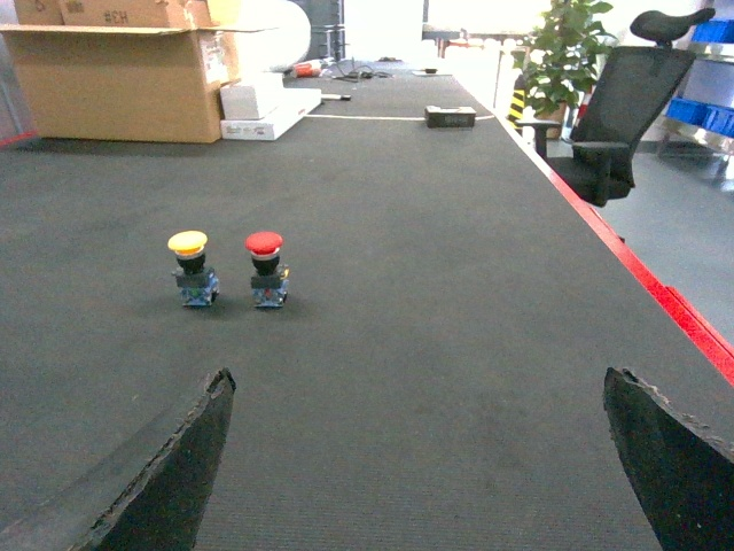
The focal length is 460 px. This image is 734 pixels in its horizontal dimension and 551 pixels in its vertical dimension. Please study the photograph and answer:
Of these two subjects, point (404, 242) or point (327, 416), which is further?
point (404, 242)

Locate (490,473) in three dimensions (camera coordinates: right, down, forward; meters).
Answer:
(0.085, 0.137, 0.333)

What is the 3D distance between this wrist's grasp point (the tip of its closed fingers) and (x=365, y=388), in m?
0.313

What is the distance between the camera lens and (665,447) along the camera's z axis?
0.271 feet

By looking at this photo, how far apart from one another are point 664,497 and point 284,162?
1000mm

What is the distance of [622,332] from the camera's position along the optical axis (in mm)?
484

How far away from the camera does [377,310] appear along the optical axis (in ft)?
1.681

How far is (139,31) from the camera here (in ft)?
3.190

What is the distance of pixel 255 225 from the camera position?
28.16 inches

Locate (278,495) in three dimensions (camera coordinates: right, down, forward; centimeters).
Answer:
(-6.6, 14.5, 31.7)

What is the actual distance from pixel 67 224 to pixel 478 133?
97.1 cm

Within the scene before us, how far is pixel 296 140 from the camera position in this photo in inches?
45.50

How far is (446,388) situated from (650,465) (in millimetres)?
326

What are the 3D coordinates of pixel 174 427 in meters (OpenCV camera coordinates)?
(-0.034, 0.024, 0.078)

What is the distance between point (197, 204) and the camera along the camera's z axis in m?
0.786

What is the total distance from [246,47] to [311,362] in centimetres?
119.1

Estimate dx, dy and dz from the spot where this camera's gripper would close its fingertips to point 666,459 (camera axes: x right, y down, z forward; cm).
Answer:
(4.4, 0.9, -1.9)

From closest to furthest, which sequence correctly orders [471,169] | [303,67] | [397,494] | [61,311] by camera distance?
[397,494] → [61,311] → [471,169] → [303,67]

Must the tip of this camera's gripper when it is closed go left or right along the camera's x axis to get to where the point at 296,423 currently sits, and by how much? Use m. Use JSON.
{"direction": "left", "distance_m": 0.071}

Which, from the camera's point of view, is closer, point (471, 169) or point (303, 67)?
point (471, 169)

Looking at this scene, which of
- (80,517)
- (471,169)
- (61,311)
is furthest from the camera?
(471,169)

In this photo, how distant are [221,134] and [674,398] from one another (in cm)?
109.8

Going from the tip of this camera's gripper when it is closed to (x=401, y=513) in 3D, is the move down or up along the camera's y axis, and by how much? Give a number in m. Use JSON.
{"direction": "down", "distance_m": 0.130}

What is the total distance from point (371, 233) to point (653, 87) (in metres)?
1.889

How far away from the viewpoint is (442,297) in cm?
53.8

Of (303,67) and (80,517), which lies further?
(303,67)

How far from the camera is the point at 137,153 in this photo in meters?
1.048
